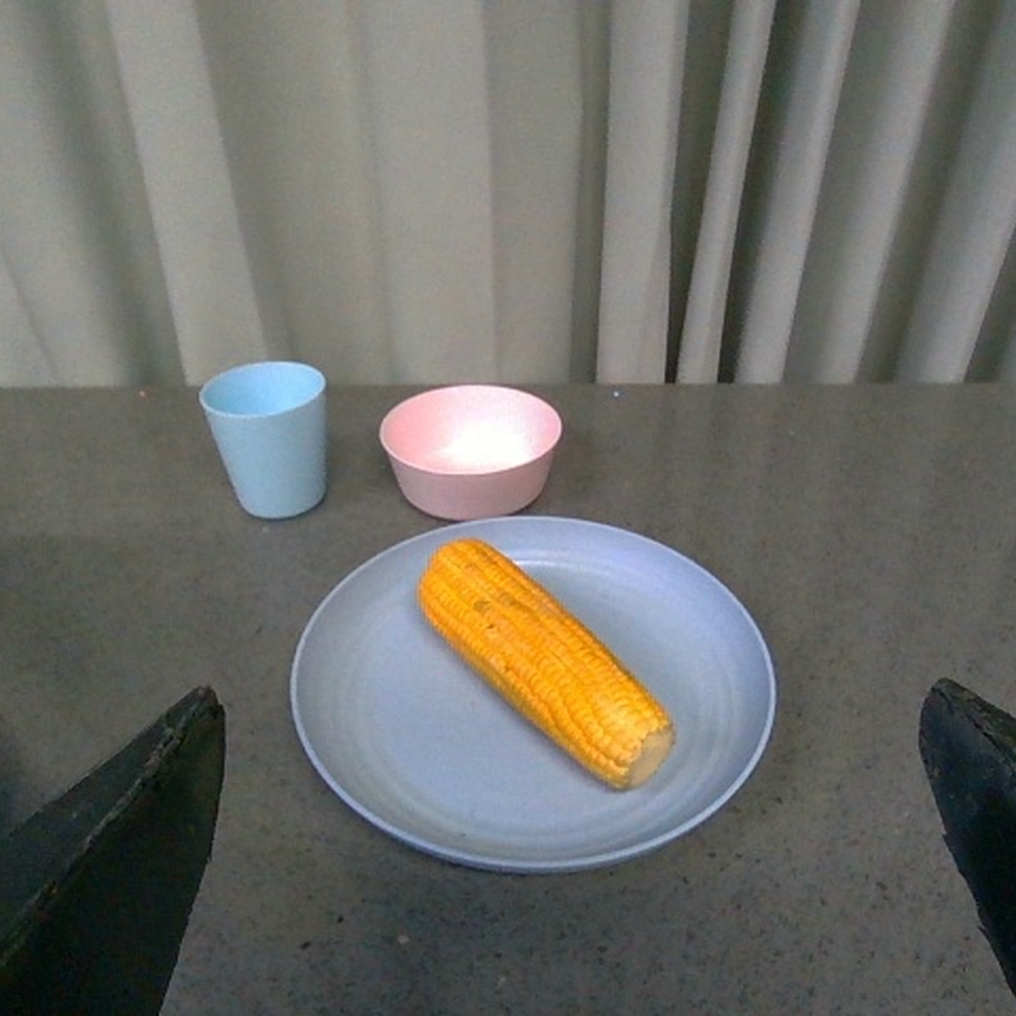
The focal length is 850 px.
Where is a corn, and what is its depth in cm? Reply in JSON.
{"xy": [506, 625], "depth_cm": 38.6}
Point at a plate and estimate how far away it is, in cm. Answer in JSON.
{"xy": [407, 735], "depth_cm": 38.6}
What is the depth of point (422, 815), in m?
0.350
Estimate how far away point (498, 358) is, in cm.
69.5
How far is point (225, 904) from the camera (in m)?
0.324
